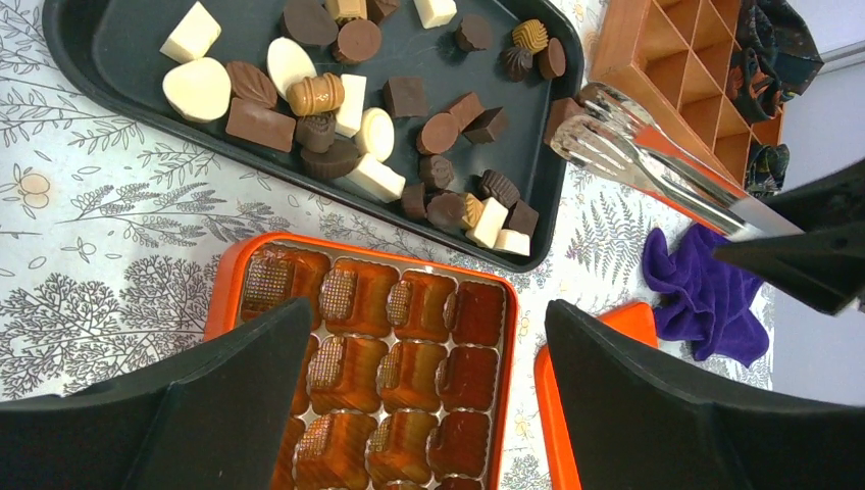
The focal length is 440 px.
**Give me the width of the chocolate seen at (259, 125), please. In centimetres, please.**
2.0

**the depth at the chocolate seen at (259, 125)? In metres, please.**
0.247

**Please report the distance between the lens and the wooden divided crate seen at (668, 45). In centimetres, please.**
47.7

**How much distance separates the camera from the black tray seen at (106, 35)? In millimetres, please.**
223

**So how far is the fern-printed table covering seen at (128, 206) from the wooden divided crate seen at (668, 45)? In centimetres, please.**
52.6

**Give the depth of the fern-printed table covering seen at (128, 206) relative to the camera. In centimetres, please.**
22.6

